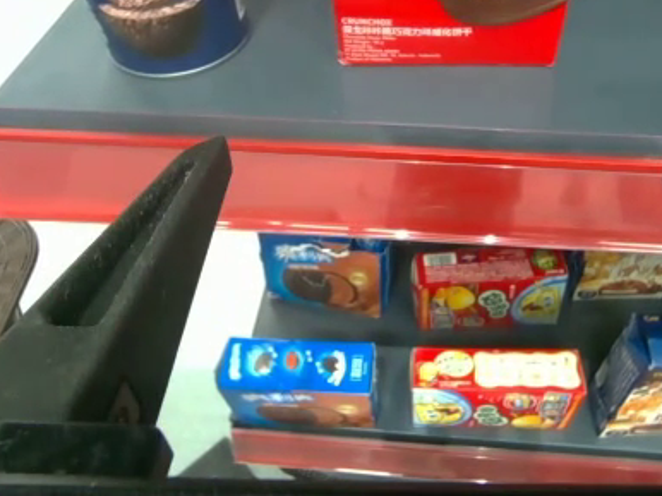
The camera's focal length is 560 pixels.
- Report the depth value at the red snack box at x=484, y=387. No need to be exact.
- 47 centimeters
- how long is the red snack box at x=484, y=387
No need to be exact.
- 15 centimeters
